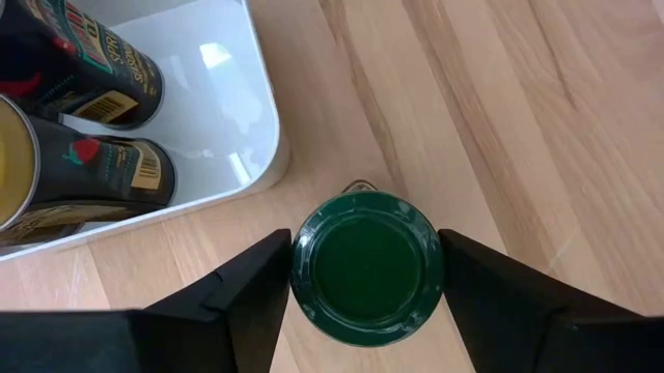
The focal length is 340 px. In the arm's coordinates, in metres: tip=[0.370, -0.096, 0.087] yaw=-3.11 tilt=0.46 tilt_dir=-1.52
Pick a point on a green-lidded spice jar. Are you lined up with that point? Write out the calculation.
Green-lidded spice jar: at (365, 267)
Spot straight below the gripper: (365, 248)
Error right in the picture ≈ -0.002 m
Error up in the picture ≈ -0.004 m
Picture right, in the arm's axes = (cos(yaw), sin(yaw)) = (cos(-3.11), sin(-3.11)) = (-1.000, -0.032)
Picture up, in the arm's axes = (-sin(yaw), cos(yaw)) = (0.032, -1.000)
Move = error right × picture right + error up × picture up = -0.002 × (-1.000, -0.032) + (-0.004) × (0.032, -1.000) = (0.002, 0.004) m
Goal = tip + move = (0.370, -0.096) + (0.002, 0.004) = (0.372, -0.092) m
Length of the move = √(0.002² + 0.004²) = 0.004 m
Lined up (within 0.02 m)? 0.004 < 0.02, so yes
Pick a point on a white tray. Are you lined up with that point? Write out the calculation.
White tray: at (265, 135)
Spot straight below the gripper: (365, 248)
Error right in the picture ≈ -0.053 m
Error up in the picture ≈ 0.062 m
Picture right, in the arm's axes = (cos(yaw), sin(yaw)) = (cos(-3.11), sin(-3.11)) = (-1.000, -0.032)
Picture up, in the arm's axes = (-sin(yaw), cos(yaw)) = (0.032, -1.000)
Move = error right × picture right + error up × picture up = -0.053 × (-1.000, -0.032) + 0.062 × (0.032, -1.000) = (0.055, -0.060) m
Goal = tip + move = (0.370, -0.096) + (0.055, -0.060) = (0.425, -0.156) m
Length of the move = √(0.055² + (-0.060)²) = 0.081 m
Lined up (within 0.02 m)? 0.081 ≥ 0.02, so no
